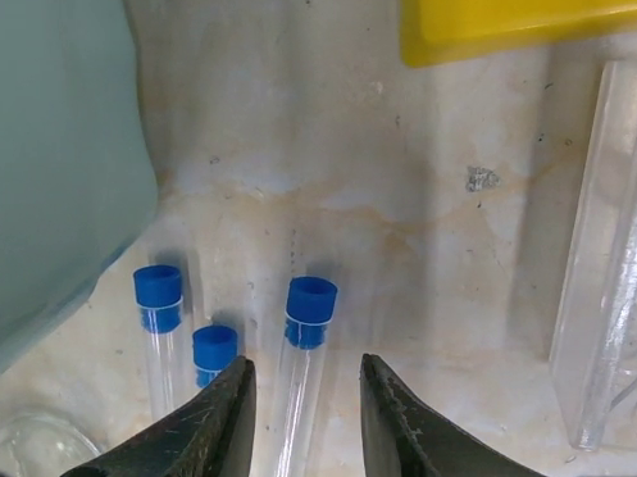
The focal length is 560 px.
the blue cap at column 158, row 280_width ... 1.2 centimetres
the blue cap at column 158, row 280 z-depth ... 15.2 centimetres
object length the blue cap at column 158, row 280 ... 1.9 centimetres
